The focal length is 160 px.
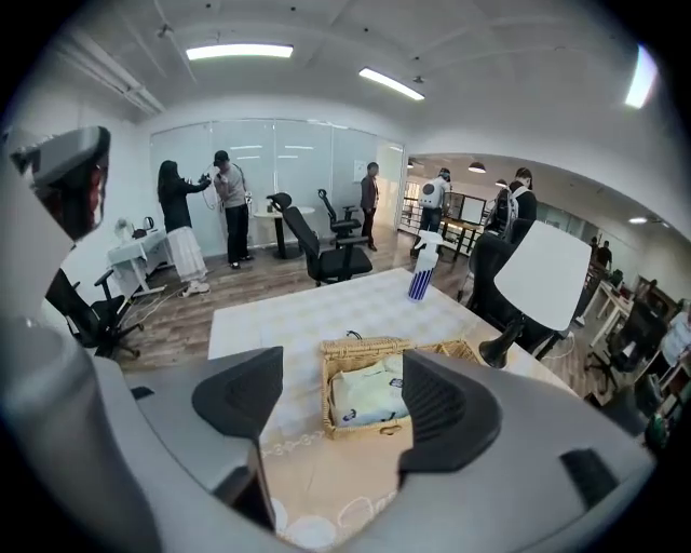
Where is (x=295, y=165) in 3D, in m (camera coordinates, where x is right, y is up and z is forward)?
(-0.861, 1.965, 2.625)

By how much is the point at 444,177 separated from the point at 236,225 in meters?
3.379

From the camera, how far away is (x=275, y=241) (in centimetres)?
318.2

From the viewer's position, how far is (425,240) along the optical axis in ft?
1.493

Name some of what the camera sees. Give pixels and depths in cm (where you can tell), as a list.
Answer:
- tissue pack (367,399)
- holder (362,349): 27.9 cm

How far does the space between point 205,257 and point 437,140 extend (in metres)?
5.321

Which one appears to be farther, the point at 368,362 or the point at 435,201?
the point at 435,201

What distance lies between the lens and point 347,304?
53.1 cm

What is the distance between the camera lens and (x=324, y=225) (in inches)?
134.39

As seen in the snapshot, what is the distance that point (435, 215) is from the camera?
2384mm

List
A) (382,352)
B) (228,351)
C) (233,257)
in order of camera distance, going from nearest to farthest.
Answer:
(382,352), (228,351), (233,257)

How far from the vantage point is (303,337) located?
40.3 cm

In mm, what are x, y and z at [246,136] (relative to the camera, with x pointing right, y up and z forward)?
(-1609, 2297, 2036)

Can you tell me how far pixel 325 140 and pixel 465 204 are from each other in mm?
2771

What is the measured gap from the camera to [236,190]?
1.901 metres

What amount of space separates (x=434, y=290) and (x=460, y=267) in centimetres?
270.9

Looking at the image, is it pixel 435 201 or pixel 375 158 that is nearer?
pixel 435 201

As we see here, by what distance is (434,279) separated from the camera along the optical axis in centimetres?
223.4
